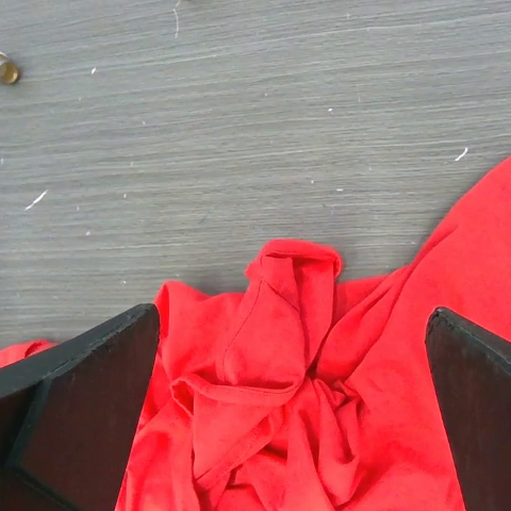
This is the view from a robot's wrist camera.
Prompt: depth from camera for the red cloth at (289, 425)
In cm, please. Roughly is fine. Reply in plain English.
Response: 26 centimetres from the camera.

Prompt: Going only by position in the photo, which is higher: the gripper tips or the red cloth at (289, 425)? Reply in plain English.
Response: In the photo, the gripper tips appear higher than the red cloth at (289, 425).

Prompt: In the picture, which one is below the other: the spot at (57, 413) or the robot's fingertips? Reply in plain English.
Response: The spot at (57, 413) appears below the robot's fingertips in the picture.

